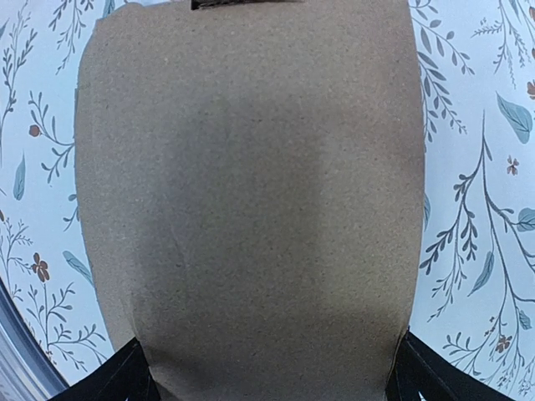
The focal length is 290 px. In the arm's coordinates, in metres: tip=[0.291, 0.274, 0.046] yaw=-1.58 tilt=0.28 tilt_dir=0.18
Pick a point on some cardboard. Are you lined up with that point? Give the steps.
Cardboard: at (249, 144)
Spot straight below the gripper: (272, 345)
Gap right in the image ≈ -0.004 m
Gap up in the image ≈ 0.069 m
Image right, in the arm's axes = (cos(yaw), sin(yaw)) = (cos(-1.58), sin(-1.58)) = (-0.009, -1.000)
Image up, in the arm's axes = (-sin(yaw), cos(yaw)) = (1.000, -0.009)
Move = gap right × image right + gap up × image up = -0.004 × (-0.009, -1.000) + 0.069 × (1.000, -0.009) = (0.069, 0.003) m
New position = tip + move = (0.291, 0.274) + (0.069, 0.003) = (0.360, 0.277) m
Length of the move = √(0.069² + 0.003²) = 0.069 m
Lined up (within 0.02 m)? 0.069 ≥ 0.02, so no
